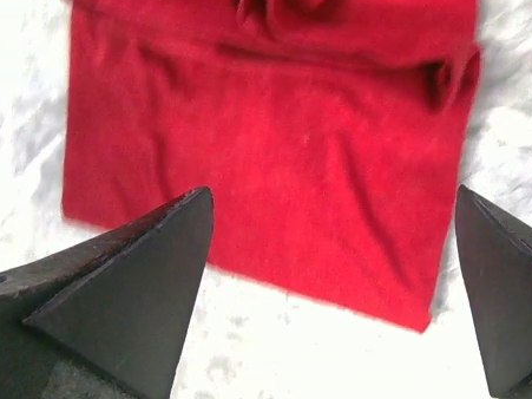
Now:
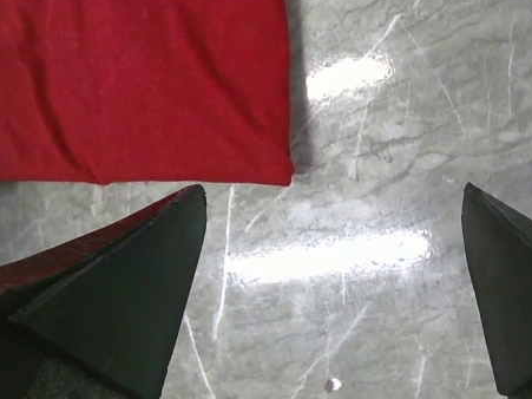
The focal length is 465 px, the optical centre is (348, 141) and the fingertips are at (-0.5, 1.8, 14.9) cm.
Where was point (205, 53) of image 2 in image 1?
[363, 195]
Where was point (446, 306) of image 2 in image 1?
out of view
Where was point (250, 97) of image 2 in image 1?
[404, 252]
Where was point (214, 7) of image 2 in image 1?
[381, 151]
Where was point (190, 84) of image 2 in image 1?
[343, 223]
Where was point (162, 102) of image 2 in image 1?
[306, 229]
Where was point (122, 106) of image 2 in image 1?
[258, 218]
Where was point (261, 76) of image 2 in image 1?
[419, 234]
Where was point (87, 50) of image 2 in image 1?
[227, 147]
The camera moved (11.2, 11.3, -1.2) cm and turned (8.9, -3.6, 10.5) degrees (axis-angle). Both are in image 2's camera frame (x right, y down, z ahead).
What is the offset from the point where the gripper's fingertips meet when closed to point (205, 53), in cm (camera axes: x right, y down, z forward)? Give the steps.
In image 1: (363, 195)
Lens distortion: small
Without the rotation = (363, 195) rotated by (-8.9, 3.6, -10.5) degrees = (410, 264)
Parallax in y = 264 - 53 = 211 px
Pixels from centre = 264 - 141 = 123 px
Depth = (focal length · move down - pixels from centre · move ahead) / parallax = (465 · 11.3 - 123 · (-1.2)) / 211 = (5254.5 - (-147.6)) / 211 = 5402.1 / 211 = 25.6 cm
Right of the camera = (x - centre x) · depth / focal length = (205 - 348) · 25.6 / 465 = -7.9 cm
Down from the camera = (y - centre y) · depth / focal length = (53 - 141) · 25.6 / 465 = -4.8 cm
Offset = (right, down, depth) - fingertips = (-7.9, -4.8, 25.6) - (-0.5, 1.8, 14.9) = (-7.4, -6.6, 10.7) cm
If I closed now, would that point be between the fingertips? no
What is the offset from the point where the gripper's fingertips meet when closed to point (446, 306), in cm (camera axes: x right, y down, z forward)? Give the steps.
In image 1: out of view, so can't triangulate
Estimated depth ≈ 24.0 cm
Right of the camera = (x - centre x) · depth / focal length = (446 - 348) · 24.0 / 465 = 5.1 cm
Down from the camera = (y - centre y) · depth / focal length = (306 - 141) · 24.0 / 465 = 8.5 cm
Offset = (right, down, depth) - fingertips = (5.1, 8.5, 24.0) - (-0.5, 1.8, 14.9) = (5.6, 6.7, 9.1) cm
If I closed now, would that point be between the fingertips? no
